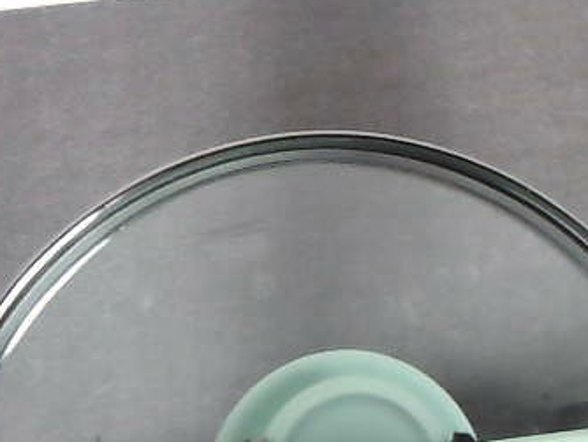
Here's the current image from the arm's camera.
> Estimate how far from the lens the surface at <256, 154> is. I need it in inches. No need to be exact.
~7 inches
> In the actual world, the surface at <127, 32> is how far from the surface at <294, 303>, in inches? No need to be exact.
~8 inches
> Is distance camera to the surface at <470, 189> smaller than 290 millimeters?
yes
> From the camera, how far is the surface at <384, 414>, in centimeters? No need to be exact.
~11 centimeters
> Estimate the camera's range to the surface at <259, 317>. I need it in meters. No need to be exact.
~0.39 meters
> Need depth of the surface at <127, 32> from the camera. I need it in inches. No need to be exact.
~20 inches
